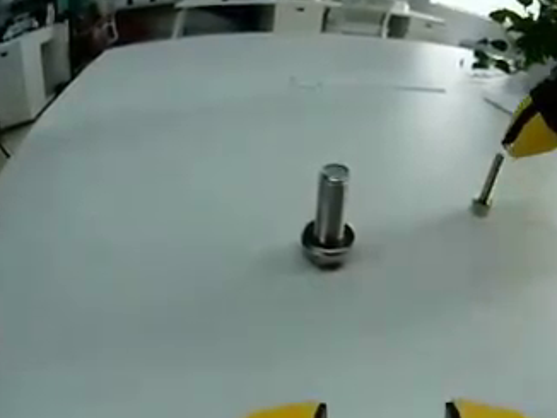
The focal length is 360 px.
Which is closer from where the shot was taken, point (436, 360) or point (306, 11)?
point (436, 360)

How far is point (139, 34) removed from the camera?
14.464 feet

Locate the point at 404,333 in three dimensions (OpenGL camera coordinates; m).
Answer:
(0.073, -0.074, -0.197)

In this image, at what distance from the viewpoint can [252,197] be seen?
1.028 feet

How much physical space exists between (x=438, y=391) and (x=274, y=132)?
0.331 meters

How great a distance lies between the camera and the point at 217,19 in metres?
4.349

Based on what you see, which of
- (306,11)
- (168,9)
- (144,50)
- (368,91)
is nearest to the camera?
(368,91)

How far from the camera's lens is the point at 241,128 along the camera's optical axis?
1.401 feet

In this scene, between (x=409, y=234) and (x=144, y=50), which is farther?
(x=144, y=50)

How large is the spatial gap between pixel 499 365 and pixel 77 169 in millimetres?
431

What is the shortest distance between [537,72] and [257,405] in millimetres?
997

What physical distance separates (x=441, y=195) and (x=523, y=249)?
96mm

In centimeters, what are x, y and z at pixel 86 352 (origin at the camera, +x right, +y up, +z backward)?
(-12.5, -8.1, -18.9)

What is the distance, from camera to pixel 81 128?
45.5 centimetres

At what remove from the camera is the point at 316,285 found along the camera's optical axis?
0.231 metres

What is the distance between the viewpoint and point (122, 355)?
189 millimetres

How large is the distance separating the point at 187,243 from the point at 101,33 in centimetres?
417.0

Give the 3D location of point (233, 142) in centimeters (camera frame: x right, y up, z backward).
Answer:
(-5.2, 7.4, -39.9)

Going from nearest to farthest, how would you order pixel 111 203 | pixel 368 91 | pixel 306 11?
pixel 111 203, pixel 368 91, pixel 306 11

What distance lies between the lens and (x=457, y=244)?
0.858ft

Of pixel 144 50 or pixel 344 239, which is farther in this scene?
pixel 144 50

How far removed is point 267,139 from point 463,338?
0.294m

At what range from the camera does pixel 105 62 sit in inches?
31.49
